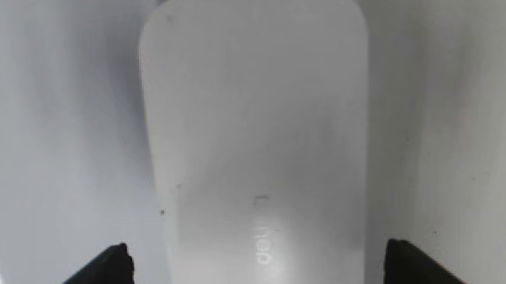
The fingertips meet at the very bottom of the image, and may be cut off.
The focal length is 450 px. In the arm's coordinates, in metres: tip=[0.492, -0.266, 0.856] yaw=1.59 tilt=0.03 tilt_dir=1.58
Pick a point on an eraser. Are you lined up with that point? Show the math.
Eraser: at (256, 159)
Spot straight below the gripper: (254, 234)
Offset right in the image ≈ 0.000 m
Offset up in the image ≈ 0.024 m
Image right, in the arm's axes = (cos(yaw), sin(yaw)) = (cos(1.59), sin(1.59)) = (-0.019, 1.000)
Image up, in the arm's axes = (-sin(yaw), cos(yaw)) = (-1.000, -0.019)
Move = offset right * image right + offset up * image up = 0.000 * (-0.019, 1.000) + 0.024 * (-1.000, -0.019) = (-0.024, 0.000) m
Goal = tip + move = (0.492, -0.266) + (-0.024, 0.000) = (0.468, -0.266) m
Length of the move = sqrt((-0.024)^2 + 0.000^2) = 0.024 m
Lined up (within 0.02 m)? 0.024 >= 0.02, so no
